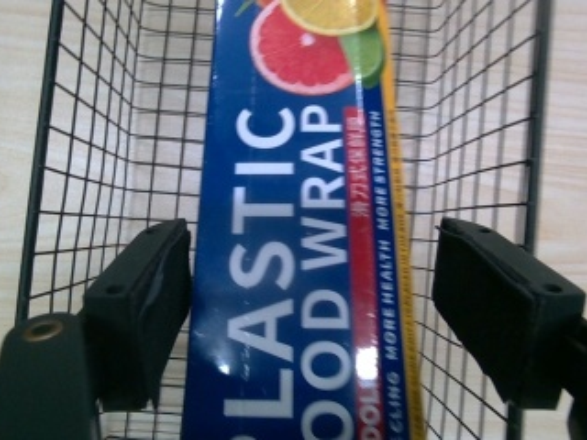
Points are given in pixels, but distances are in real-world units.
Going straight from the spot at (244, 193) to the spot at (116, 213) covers 0.127 m.
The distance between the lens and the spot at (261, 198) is 0.081 m.
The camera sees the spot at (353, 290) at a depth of 0.076 m.
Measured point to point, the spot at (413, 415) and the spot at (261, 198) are 0.049 m apart.
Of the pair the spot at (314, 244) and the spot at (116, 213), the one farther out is the spot at (116, 213).
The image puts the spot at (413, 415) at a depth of 0.071 m.
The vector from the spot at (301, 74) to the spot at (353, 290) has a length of 0.049 m.
